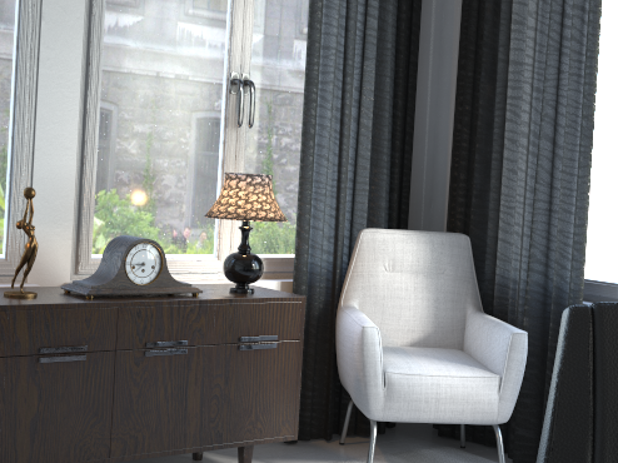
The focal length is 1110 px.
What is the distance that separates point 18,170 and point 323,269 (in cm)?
124

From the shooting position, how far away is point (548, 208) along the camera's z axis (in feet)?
13.3

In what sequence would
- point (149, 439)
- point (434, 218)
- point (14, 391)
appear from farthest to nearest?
point (434, 218) → point (149, 439) → point (14, 391)

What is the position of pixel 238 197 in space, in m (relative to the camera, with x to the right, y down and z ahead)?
(-0.23, -0.11, 3.61)

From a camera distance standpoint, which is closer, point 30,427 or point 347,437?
point 30,427

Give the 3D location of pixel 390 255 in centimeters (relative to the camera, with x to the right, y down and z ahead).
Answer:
(31, 9, 419)

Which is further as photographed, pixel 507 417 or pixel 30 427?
pixel 507 417

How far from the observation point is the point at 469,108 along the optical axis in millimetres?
4358

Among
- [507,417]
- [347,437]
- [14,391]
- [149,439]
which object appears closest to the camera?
[14,391]

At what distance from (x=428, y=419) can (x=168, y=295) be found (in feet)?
3.20

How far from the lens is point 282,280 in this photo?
13.7 ft

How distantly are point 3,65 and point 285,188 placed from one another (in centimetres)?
121

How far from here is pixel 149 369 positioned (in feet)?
11.0

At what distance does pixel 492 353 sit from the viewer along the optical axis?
3856 mm

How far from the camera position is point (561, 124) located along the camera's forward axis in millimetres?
4043

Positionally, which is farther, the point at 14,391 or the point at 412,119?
the point at 412,119

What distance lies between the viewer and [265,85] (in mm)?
4164

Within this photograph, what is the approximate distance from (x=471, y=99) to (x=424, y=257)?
0.67 metres

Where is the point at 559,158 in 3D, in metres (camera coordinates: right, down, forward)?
(0.91, -0.27, 4.05)

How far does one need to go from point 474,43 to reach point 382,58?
0.38 meters

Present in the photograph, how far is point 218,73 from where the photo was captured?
4031mm

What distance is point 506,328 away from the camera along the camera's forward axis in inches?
151

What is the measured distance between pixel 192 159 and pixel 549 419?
2238mm
